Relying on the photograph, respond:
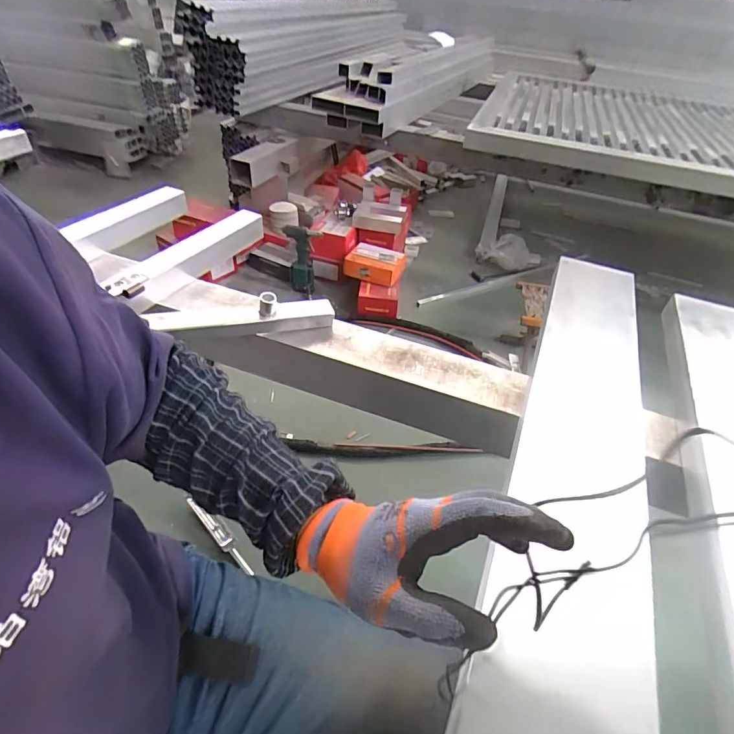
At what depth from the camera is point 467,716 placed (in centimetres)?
33.7

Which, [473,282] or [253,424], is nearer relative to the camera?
[253,424]

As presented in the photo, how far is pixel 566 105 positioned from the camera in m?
2.377

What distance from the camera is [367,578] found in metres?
0.277

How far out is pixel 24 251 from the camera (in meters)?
0.205

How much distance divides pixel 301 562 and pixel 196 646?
6.94 inches

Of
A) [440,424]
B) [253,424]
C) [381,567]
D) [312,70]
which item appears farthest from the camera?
[312,70]

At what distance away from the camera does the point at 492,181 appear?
101.28 inches

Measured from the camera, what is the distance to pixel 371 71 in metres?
1.726

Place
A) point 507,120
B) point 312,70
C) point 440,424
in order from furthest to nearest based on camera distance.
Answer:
point 312,70
point 507,120
point 440,424

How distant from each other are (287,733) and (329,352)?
489 mm

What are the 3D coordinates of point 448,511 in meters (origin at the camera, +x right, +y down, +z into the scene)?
(0.053, 0.093, 0.280)

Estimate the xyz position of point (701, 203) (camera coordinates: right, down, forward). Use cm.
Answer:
(126.4, -61.6, 164.6)

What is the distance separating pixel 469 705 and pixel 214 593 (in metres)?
0.267

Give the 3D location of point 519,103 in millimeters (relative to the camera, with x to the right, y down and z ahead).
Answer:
(755, -1301, 2188)

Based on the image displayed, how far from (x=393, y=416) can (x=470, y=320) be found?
1027 millimetres

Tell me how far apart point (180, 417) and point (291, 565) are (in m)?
0.154

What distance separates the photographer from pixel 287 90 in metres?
2.089

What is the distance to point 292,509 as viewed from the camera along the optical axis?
32.1 cm

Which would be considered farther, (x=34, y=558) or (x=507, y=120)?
(x=507, y=120)

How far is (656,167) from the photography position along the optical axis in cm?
156.9

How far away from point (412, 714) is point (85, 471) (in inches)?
14.13
